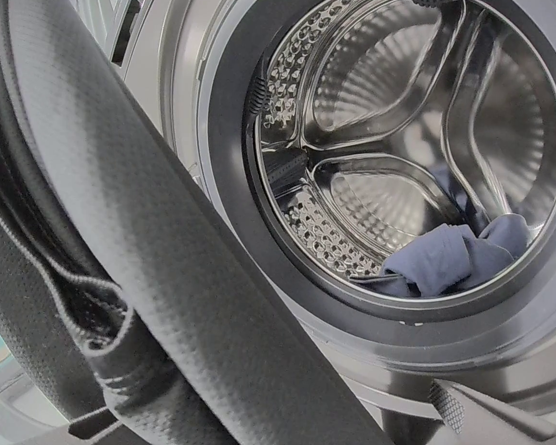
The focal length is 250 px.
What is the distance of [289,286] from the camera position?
270 millimetres

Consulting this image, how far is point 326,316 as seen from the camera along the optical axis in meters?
0.246

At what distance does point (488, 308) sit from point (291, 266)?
0.210m

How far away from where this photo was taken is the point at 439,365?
15.0 cm

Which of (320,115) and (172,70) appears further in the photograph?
(320,115)

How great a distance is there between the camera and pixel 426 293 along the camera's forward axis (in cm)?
23.4

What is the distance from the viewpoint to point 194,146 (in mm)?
273

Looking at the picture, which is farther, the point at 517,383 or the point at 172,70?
the point at 172,70

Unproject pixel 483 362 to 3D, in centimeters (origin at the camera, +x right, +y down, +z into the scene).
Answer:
(14.4, 9.6, 12.3)

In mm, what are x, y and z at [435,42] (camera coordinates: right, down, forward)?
(220, -275, 288)

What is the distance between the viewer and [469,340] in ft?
0.432

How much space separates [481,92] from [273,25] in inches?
11.75

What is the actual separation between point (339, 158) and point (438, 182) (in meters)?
0.196

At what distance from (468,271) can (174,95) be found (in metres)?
0.360

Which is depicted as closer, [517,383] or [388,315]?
[517,383]

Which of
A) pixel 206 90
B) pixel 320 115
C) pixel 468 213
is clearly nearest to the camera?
pixel 206 90

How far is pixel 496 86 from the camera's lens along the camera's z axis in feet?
0.834

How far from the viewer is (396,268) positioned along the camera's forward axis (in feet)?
0.899

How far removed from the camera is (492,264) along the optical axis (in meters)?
0.200

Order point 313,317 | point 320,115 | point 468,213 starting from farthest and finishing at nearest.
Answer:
point 320,115 > point 468,213 > point 313,317

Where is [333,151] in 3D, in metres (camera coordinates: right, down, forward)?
(0.108, -0.142, 0.488)

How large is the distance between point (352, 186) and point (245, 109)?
29.6cm

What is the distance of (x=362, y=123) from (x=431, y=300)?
325 millimetres
